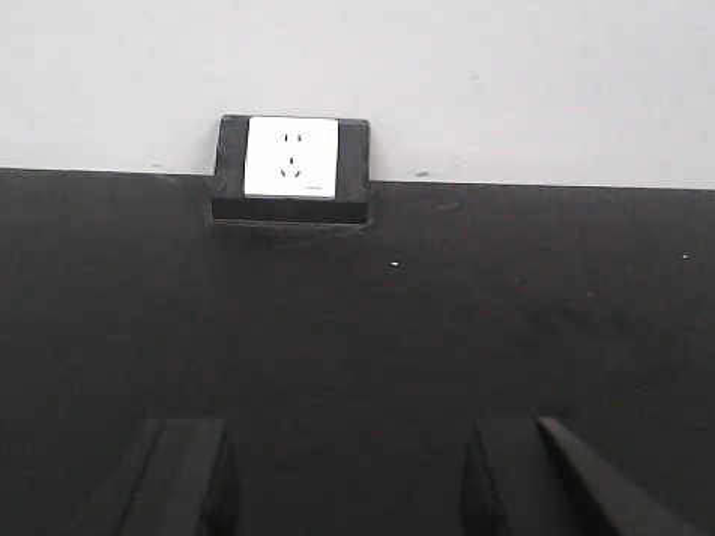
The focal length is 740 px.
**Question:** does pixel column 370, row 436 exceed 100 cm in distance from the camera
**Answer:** nope

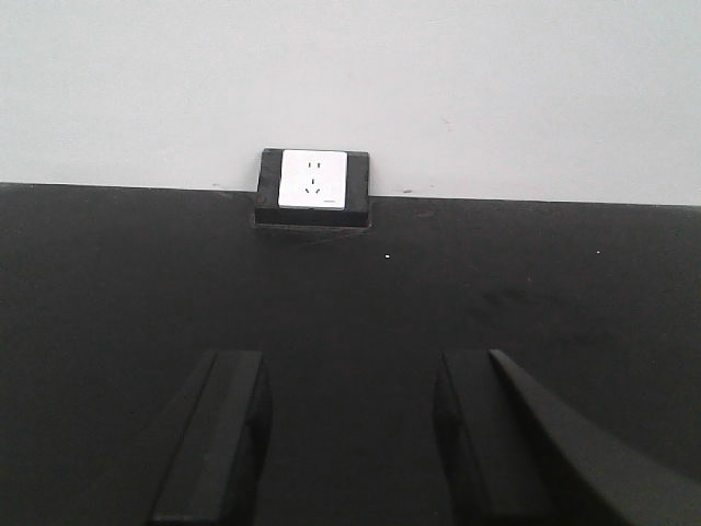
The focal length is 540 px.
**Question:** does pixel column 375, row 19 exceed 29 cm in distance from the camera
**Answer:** yep

